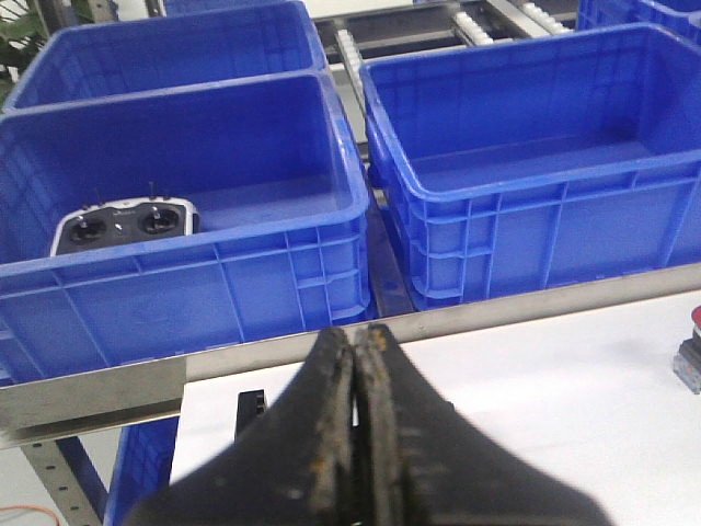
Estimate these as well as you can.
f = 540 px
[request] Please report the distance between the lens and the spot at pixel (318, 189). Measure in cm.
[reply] approx. 75 centimetres
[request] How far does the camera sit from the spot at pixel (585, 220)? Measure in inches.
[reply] approx. 21 inches
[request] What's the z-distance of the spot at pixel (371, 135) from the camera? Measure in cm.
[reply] approx. 64 centimetres
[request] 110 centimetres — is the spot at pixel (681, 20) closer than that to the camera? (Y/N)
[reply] Y
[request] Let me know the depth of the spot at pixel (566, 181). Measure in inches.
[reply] approx. 19 inches
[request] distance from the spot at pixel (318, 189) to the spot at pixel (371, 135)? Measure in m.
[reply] approx. 0.14 metres
